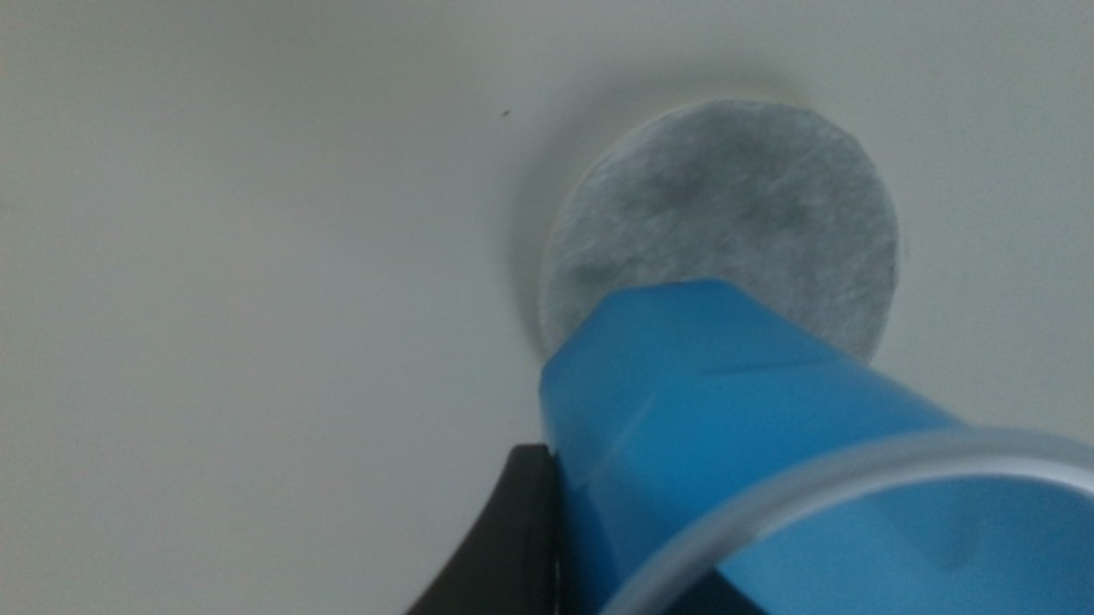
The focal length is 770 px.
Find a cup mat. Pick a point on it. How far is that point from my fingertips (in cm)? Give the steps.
Where the fingertips would meet: pixel (572, 509), depth ≈ 11.9 cm
Cup mat: pixel (727, 214), depth ≈ 18.6 cm
Forward = object depth − fingertip depth = 18.6 − 11.9 = 6.7 cm
Right of the fingertips ≈ 3.9 cm
Down from the fingertips ≈ -5.4 cm
Straight-line distance = √(forward² + right² + down²) = √(6.7² + 3.9² + (-5.4)²) = 9.4 cm
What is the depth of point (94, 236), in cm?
17.4
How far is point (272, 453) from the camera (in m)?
0.190
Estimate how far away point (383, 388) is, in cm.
19.1
